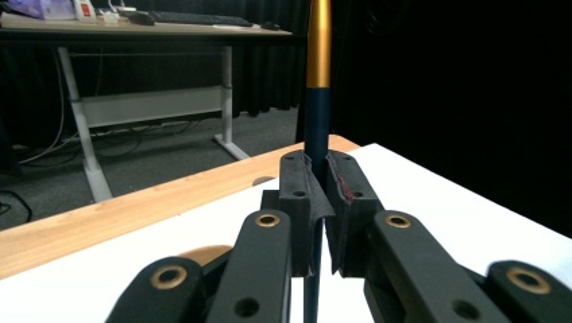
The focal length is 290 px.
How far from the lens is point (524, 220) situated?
41.2cm

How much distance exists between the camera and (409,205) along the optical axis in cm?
41.5

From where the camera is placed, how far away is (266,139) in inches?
84.84

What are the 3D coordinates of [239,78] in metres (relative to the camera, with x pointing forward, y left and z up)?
(2.246, 0.361, 0.640)

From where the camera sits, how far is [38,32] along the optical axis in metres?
0.730

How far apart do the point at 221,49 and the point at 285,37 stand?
547 millimetres

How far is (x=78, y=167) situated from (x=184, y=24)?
988 millimetres

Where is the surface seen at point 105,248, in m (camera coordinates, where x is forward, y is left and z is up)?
(0.296, 0.184, -0.088)

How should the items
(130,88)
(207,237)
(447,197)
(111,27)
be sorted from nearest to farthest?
1. (207,237)
2. (447,197)
3. (111,27)
4. (130,88)

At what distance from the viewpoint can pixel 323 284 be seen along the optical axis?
28.5 cm

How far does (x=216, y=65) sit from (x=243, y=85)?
2.065 ft

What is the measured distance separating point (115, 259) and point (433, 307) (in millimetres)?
315

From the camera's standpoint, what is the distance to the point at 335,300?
0.891 ft

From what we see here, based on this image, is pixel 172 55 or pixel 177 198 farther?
pixel 172 55

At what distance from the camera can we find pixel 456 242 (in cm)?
35.7

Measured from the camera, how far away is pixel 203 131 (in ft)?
6.876

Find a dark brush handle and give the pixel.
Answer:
[317, 121]

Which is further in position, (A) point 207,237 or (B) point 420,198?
(B) point 420,198
